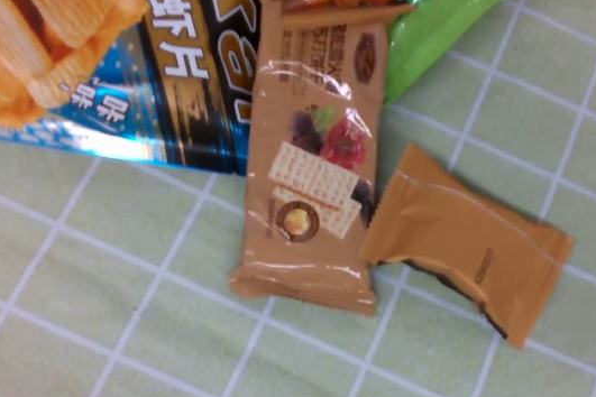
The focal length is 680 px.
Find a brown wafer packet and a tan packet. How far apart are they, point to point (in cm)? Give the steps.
Brown wafer packet: at (314, 186), depth ~ 27.7 cm
Tan packet: at (473, 243), depth ~ 27.6 cm
Gap in the image plane ~ 6.8 cm
Depth gap = 27.7 - 27.6 = 0.1 cm
Straight-line distance = sqrt(gap in the image plane**2 + depth gap**2) = sqrt(6.8**2 + 0.1**2) = 6.8 cm
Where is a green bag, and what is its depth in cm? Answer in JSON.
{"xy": [428, 36], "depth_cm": 28.5}
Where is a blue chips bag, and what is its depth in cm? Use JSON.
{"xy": [147, 86], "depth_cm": 27.4}
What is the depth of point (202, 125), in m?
0.281
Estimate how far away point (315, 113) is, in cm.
27.7
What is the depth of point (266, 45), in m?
0.281
